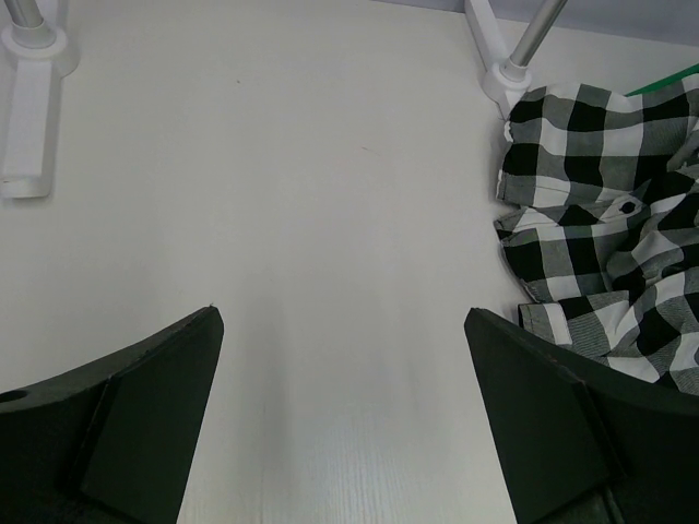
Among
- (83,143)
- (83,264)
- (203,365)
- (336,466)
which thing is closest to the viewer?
(203,365)

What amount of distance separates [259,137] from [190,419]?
379 millimetres

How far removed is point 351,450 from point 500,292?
21.2 cm

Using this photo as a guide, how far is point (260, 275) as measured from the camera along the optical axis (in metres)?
0.379

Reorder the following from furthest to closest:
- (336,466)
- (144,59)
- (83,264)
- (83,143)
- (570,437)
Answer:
(144,59)
(83,143)
(83,264)
(336,466)
(570,437)

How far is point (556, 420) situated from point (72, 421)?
0.091m

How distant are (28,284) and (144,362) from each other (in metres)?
0.321

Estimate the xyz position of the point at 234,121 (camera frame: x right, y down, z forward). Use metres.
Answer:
(-0.125, -0.154, 0.452)

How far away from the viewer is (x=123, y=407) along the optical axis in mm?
85

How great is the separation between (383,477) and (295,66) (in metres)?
0.453

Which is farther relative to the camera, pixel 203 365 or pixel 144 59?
pixel 144 59

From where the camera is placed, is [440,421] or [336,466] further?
[440,421]

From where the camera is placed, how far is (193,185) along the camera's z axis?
40.7cm

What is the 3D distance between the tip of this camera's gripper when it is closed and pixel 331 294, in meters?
0.236

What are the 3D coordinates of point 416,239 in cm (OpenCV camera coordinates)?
(6.6, -2.7, 43.1)

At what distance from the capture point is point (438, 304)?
40.2cm

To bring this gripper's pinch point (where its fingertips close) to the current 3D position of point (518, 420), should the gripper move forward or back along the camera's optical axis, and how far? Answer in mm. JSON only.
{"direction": "back", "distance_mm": 41}

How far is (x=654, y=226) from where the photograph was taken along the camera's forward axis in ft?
1.380

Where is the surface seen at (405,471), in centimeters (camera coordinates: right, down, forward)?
(4.3, 16.0, 33.1)

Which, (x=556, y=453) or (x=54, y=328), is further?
(x=54, y=328)

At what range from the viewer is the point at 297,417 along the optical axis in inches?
13.07

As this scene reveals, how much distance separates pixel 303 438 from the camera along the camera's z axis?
1.070 ft

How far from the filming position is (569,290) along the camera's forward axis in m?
0.439

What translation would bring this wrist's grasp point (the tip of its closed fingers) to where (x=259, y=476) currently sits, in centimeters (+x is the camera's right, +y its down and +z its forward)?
(-6.5, 13.5, 15.9)

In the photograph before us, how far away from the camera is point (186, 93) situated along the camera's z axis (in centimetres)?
45.7

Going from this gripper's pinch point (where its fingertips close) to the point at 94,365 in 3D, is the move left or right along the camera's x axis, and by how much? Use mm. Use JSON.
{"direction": "left", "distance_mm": 55}

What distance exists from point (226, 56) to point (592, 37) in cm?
58.1
